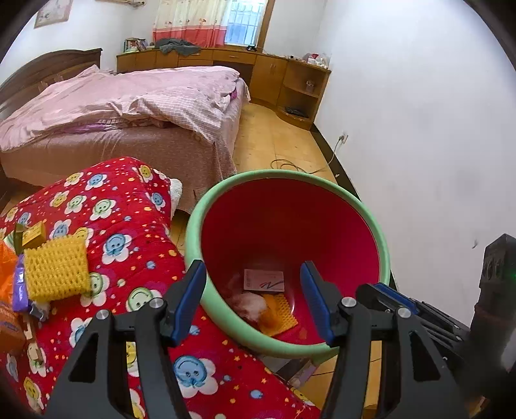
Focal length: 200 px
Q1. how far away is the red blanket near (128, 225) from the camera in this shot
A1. approx. 19.0 centimeters

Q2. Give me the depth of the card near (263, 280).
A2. approx. 40.5 centimeters

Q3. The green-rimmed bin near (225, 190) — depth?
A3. approx. 23.5 centimeters

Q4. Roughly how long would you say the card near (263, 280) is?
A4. approx. 8.7 centimeters

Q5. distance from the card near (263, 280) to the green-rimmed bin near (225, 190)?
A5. approx. 24.7 centimeters

